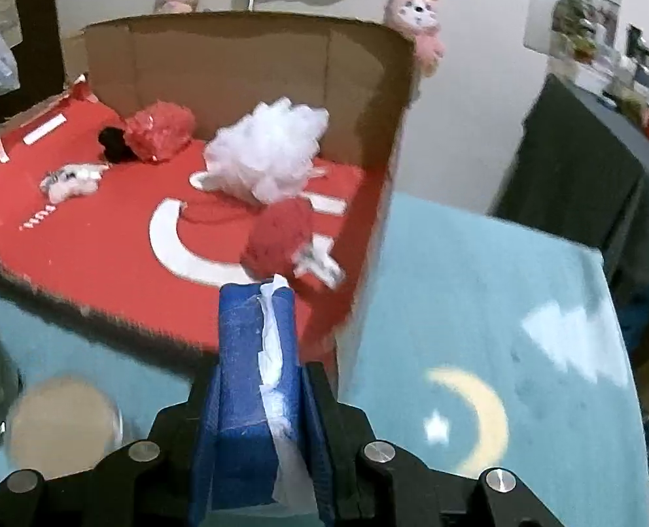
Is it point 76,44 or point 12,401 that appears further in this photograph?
point 76,44

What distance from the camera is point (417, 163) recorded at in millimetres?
1301

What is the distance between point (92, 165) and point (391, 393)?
323mm

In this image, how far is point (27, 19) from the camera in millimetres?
1044

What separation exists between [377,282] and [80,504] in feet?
0.75

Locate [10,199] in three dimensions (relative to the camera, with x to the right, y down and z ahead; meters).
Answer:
(-0.279, -0.061, 0.279)

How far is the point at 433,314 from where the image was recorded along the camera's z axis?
250 millimetres

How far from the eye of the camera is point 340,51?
31.4 cm

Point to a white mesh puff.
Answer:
(271, 149)

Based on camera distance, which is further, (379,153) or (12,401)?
(379,153)

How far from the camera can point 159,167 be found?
349 mm

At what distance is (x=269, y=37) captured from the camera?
1.046 ft

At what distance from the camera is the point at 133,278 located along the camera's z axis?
23.8 cm

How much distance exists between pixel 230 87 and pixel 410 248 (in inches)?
8.97

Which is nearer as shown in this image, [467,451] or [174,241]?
[467,451]

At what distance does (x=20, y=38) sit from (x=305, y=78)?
4.970ft

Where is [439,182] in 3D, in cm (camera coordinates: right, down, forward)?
(39.8, -27.1, 132.1)

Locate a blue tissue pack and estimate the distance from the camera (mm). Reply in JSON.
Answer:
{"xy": [245, 378], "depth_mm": 109}

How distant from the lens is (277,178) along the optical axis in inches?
11.32
